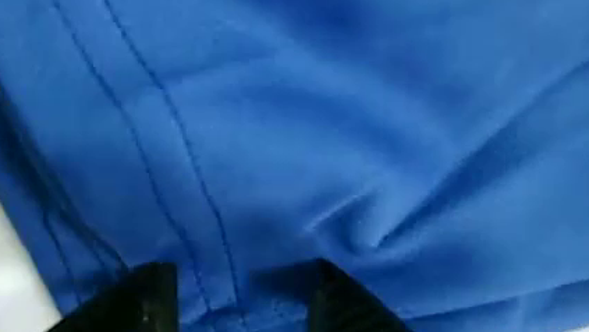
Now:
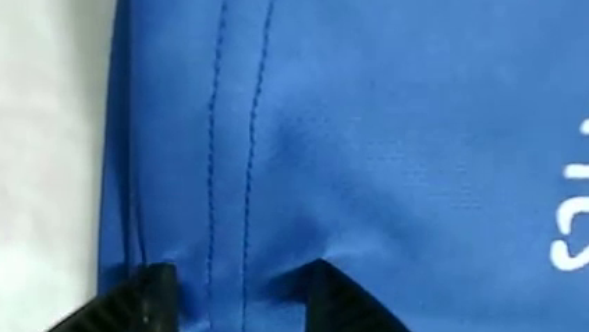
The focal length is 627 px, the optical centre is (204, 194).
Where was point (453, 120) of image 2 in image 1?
out of view
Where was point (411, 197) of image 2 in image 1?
out of view
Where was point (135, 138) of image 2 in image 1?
out of view
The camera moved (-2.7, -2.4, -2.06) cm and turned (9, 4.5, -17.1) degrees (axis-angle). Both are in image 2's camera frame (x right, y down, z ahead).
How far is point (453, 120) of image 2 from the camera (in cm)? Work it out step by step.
Same point in image 1: out of view, so can't triangulate
Depth ≈ 11.5 cm
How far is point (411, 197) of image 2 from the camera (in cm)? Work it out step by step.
Same point in image 1: out of view, so can't triangulate
Depth ≈ 12.1 cm
